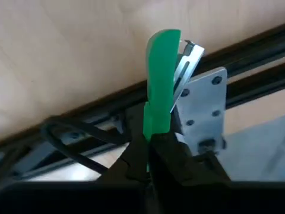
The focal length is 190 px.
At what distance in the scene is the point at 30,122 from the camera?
0.643 ft

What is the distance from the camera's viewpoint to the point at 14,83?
0.515ft

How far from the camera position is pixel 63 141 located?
191mm

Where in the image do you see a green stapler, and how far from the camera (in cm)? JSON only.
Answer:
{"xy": [161, 89], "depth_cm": 8.4}

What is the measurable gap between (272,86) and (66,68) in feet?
0.691

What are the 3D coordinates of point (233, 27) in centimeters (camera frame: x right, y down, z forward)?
(7.8, -6.9, 17.1)

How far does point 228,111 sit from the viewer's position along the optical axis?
258mm

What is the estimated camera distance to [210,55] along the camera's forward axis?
18.6cm

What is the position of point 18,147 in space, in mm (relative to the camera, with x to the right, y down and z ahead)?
(-128, 42, 188)

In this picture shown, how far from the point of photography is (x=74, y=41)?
14.4 centimetres

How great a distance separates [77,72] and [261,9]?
6.44 inches

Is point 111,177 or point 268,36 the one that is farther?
point 268,36

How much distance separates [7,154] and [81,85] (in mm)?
107

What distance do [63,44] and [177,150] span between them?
4.64 inches

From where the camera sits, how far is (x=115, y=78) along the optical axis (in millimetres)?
181

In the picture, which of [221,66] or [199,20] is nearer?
[199,20]

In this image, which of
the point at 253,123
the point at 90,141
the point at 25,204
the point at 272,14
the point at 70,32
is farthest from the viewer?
the point at 253,123

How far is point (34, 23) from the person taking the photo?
12.7cm
